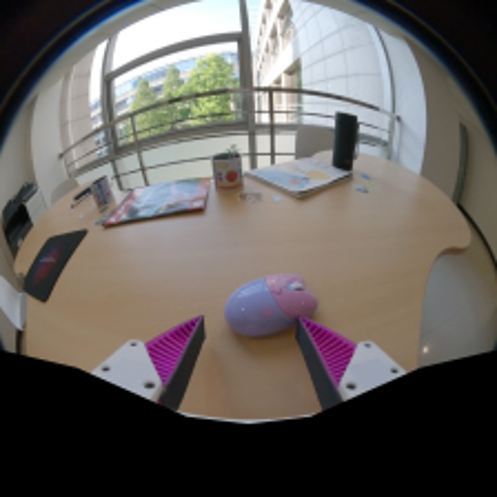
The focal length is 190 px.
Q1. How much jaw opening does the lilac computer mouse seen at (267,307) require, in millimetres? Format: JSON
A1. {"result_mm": 61}

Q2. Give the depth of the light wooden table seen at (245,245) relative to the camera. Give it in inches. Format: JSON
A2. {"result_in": 12.1}

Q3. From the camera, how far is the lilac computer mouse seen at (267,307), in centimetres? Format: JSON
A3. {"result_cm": 18.1}

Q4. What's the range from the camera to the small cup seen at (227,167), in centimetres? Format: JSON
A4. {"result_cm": 41.5}

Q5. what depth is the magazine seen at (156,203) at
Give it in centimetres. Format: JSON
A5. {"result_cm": 43.6}

